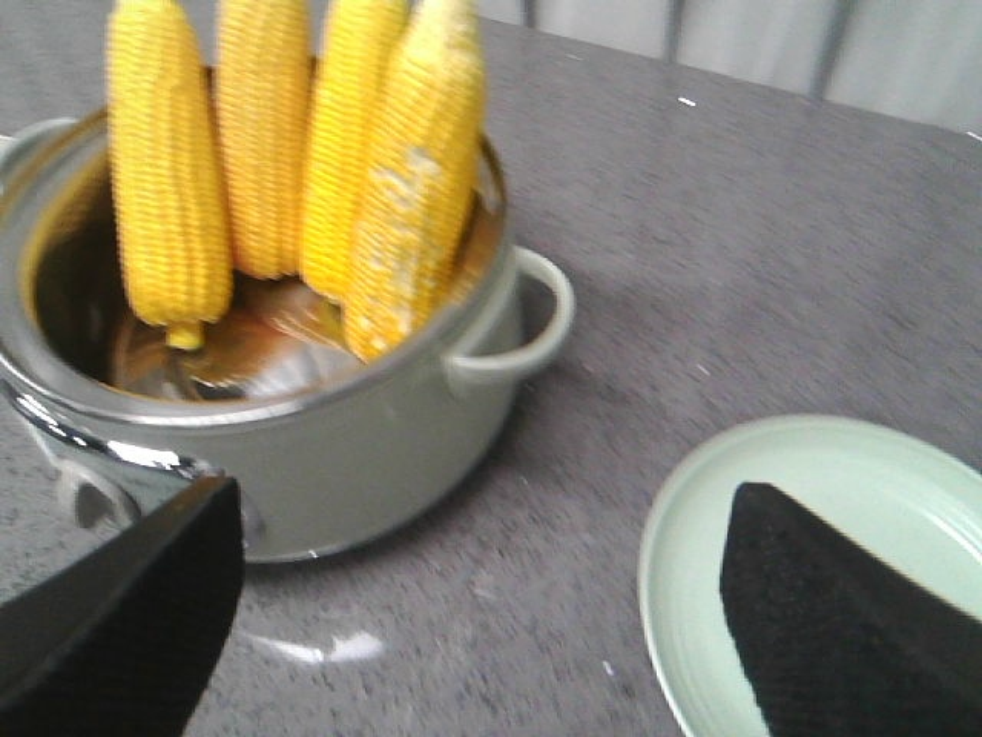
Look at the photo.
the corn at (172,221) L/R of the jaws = left
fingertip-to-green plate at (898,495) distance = 0.331 m
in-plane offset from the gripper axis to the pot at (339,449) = left: 0.058 m, then down: 0.074 m
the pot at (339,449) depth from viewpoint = 0.298 m
